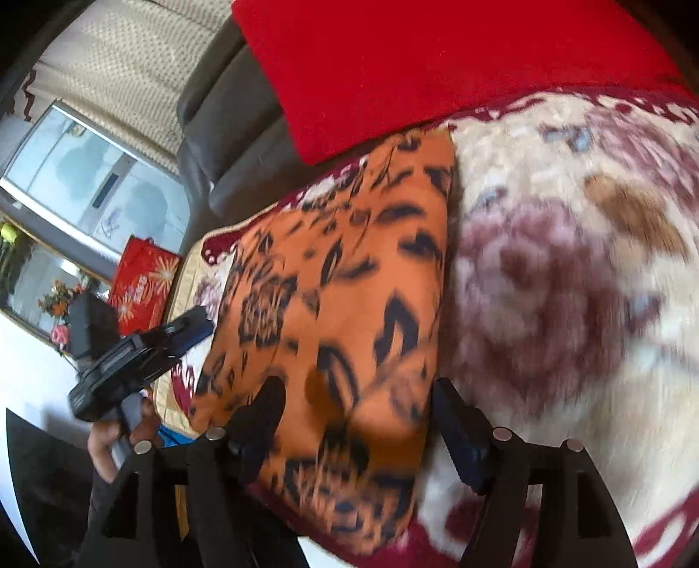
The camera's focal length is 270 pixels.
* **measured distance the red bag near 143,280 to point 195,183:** 42.8 centimetres
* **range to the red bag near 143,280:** 65.6 centimetres
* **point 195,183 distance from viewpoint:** 83.3 centimetres
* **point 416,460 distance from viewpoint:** 10.5 centimetres
